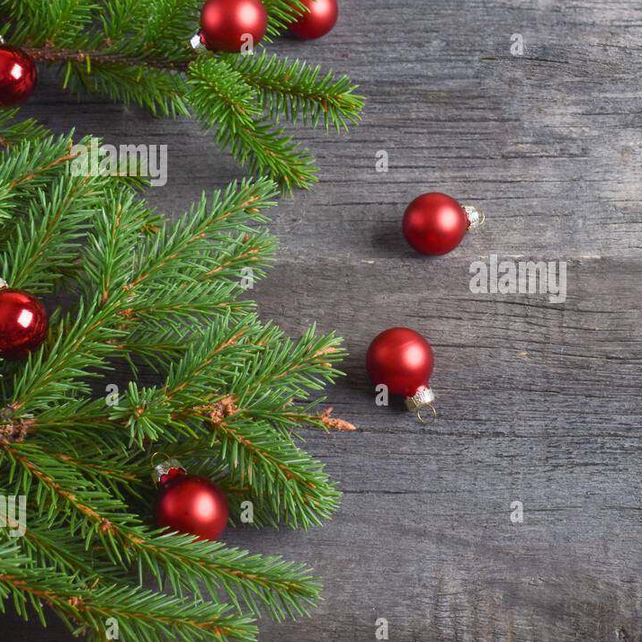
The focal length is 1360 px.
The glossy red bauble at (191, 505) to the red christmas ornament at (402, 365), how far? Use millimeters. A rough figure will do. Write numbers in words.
One hundred five millimetres
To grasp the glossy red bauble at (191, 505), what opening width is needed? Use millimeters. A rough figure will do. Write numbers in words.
Thirty-one millimetres
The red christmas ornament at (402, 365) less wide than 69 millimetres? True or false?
True
